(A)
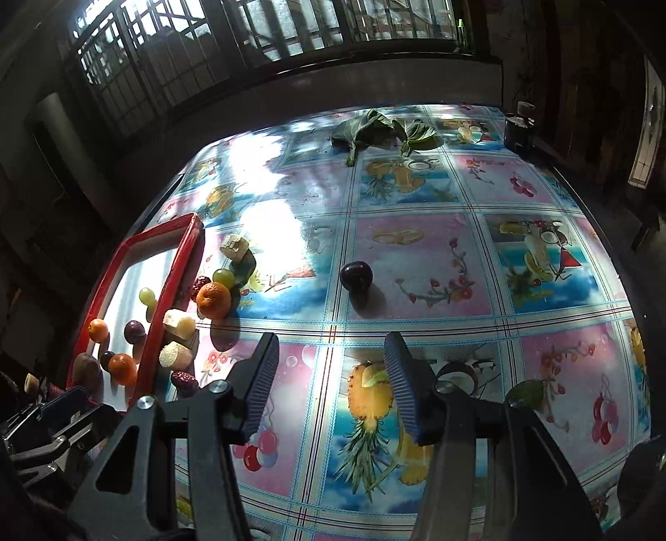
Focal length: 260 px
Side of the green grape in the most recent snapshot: left.
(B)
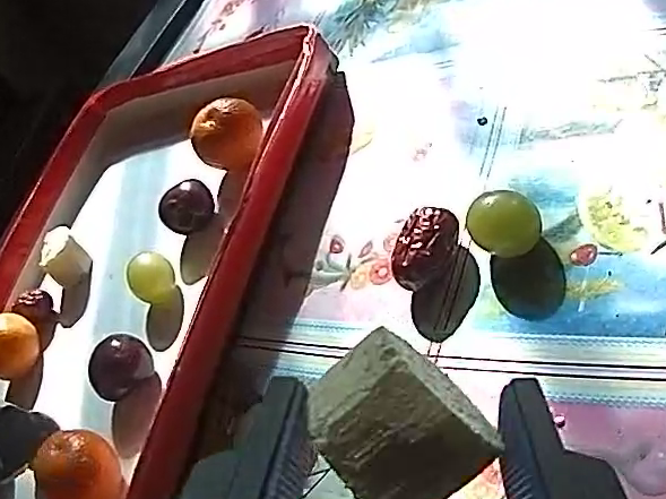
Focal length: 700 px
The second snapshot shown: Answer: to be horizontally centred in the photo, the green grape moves left.
